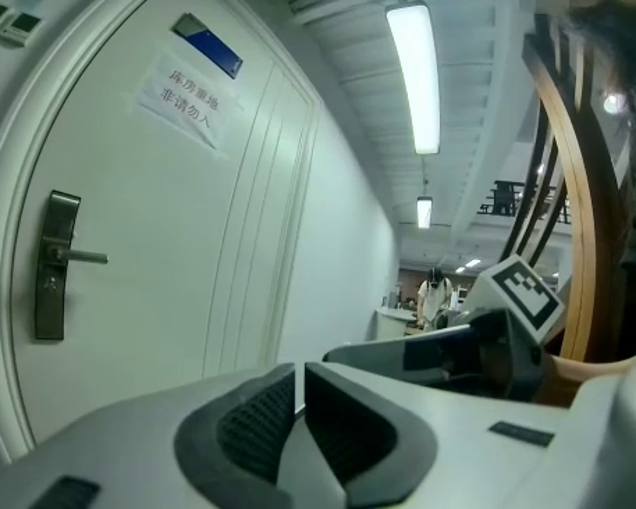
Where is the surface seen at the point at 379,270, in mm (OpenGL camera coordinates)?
(875, -225, -2953)

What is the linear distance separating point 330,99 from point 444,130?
46.02 inches

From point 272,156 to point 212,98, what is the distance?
341 mm

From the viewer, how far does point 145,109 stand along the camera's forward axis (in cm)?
38.3

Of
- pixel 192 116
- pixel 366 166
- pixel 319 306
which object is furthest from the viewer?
pixel 366 166

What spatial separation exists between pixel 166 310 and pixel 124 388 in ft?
0.862

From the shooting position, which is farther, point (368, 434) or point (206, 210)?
point (206, 210)

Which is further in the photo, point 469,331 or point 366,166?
point 366,166

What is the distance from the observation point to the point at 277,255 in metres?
0.939

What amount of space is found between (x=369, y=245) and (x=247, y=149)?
1.865 m

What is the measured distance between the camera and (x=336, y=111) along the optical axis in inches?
54.48

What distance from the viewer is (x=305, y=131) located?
1.039 m

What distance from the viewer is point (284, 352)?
1.079m

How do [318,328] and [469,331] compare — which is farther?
[318,328]

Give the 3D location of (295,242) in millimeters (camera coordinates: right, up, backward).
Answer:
(-107, 58, -1006)

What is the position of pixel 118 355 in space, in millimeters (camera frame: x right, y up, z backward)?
(-516, -263, -376)

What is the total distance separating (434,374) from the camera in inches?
4.36

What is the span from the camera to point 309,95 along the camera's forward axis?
1.026m

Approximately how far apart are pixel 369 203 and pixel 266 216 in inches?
64.30

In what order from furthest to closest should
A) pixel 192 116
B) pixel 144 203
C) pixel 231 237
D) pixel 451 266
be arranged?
pixel 451 266 → pixel 231 237 → pixel 192 116 → pixel 144 203

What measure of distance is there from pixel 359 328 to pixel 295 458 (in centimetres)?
194.2

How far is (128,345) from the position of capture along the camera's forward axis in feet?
1.323

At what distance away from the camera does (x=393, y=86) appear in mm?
1341
